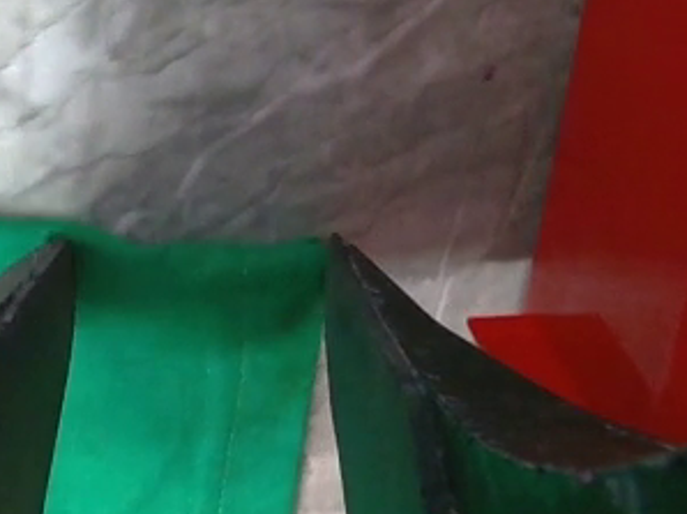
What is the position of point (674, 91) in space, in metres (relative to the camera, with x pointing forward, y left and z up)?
(0.114, -0.040, 0.020)

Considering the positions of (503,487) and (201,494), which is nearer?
(503,487)

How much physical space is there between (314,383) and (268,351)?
12 mm

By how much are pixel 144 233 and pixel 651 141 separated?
0.078 metres

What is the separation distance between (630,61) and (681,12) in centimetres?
1.5

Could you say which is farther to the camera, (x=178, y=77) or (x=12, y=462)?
(x=178, y=77)

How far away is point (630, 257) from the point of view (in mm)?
127

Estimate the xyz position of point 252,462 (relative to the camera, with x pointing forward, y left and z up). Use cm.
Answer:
(18.0, 1.8, -3.9)

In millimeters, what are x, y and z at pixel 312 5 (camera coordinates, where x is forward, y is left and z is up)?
(134, 5, 38)

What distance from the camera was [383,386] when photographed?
96mm

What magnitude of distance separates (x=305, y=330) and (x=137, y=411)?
3.5 centimetres

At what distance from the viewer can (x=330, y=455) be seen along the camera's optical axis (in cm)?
18.4

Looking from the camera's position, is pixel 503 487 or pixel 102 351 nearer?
pixel 503 487

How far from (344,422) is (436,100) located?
0.176ft

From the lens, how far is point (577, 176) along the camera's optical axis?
146 mm

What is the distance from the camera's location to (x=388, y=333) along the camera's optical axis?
0.346 feet

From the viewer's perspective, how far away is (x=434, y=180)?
15.5 cm

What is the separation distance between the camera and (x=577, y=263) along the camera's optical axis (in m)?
0.145

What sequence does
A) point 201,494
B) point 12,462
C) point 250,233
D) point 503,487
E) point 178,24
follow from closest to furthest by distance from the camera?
1. point 503,487
2. point 12,462
3. point 178,24
4. point 250,233
5. point 201,494

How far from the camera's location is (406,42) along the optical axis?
14.0 centimetres

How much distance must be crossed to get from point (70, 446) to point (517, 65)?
10.5cm

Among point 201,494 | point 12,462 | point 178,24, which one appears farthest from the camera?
point 201,494

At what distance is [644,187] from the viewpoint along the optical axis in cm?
12.3
